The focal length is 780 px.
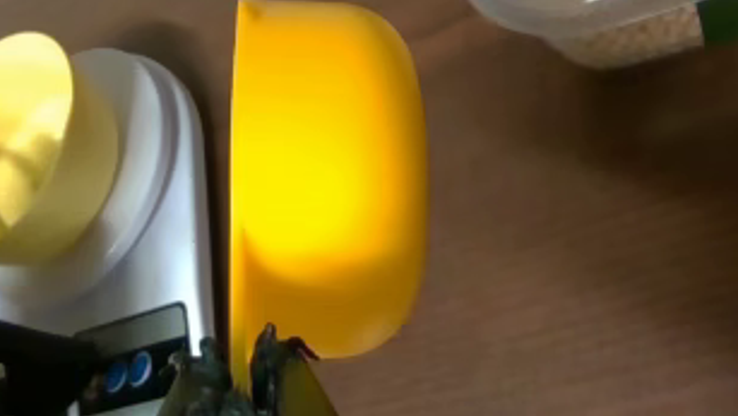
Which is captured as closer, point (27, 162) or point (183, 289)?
point (183, 289)

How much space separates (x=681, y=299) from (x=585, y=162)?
0.059 meters

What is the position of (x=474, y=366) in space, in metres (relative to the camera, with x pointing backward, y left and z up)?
(-0.299, -0.036, -0.056)

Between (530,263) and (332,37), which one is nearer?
(332,37)

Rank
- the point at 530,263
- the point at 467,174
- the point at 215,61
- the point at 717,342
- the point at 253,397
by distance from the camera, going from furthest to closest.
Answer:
1. the point at 215,61
2. the point at 467,174
3. the point at 530,263
4. the point at 717,342
5. the point at 253,397

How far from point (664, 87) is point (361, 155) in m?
0.223

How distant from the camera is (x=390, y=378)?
311mm

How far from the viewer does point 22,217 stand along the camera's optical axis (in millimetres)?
314

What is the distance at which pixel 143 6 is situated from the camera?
462mm

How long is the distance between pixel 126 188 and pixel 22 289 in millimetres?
81

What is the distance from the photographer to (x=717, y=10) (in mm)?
267

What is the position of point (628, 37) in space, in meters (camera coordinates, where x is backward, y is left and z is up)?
(-0.278, -0.085, 0.058)

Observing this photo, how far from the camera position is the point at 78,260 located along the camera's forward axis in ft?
1.184

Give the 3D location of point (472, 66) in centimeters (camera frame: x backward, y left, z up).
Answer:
(-34.3, -4.2, 6.1)

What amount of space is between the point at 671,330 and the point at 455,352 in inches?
2.82

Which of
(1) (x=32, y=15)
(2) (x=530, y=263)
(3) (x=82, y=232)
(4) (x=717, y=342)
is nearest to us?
(4) (x=717, y=342)

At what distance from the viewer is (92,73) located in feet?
1.295

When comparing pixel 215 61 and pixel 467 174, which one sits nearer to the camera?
pixel 467 174

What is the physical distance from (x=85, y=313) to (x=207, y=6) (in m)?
0.188

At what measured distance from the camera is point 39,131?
38.7 centimetres

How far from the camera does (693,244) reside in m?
0.283

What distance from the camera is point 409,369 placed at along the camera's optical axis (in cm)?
30.9

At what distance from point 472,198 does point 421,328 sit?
2.15 inches
